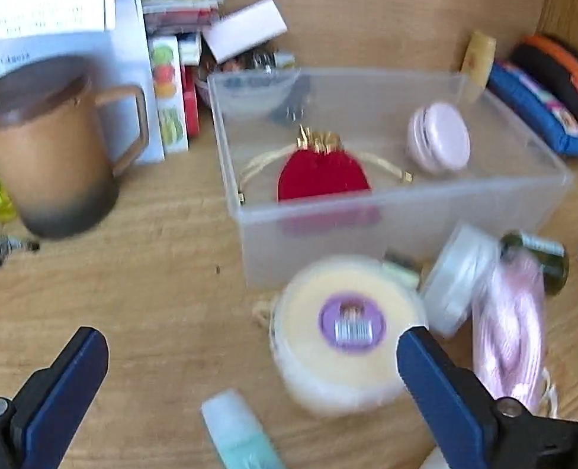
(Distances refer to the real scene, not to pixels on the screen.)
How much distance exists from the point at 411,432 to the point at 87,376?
166 mm

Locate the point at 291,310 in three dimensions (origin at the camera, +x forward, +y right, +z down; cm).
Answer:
(14.9, 0.1, 3.2)

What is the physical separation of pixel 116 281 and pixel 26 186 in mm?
90

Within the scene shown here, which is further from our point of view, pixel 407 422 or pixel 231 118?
pixel 231 118

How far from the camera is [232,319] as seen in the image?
211 millimetres

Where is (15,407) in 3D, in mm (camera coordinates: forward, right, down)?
(59, -62, 41)

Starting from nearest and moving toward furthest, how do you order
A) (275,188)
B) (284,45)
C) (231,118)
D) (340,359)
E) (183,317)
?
(340,359), (183,317), (275,188), (231,118), (284,45)

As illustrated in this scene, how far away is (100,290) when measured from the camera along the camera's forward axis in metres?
0.21

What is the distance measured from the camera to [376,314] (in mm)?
151

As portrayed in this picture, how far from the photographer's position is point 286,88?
293mm

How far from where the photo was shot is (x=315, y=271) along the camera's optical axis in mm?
162

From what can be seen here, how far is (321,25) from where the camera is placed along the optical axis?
36.7 cm

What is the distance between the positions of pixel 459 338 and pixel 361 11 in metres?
0.36

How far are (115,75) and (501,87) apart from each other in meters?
0.45

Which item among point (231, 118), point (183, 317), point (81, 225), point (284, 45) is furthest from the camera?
point (284, 45)

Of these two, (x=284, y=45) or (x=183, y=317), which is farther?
(x=284, y=45)

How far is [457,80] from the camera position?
1.040 feet

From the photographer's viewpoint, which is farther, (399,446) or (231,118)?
(231,118)

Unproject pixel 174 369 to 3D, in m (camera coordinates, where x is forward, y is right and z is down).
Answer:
(0.186, -0.063, 0.076)

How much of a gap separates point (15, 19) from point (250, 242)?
207 millimetres

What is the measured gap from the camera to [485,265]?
173 millimetres

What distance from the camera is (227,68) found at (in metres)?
0.30

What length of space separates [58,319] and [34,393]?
0.16 m
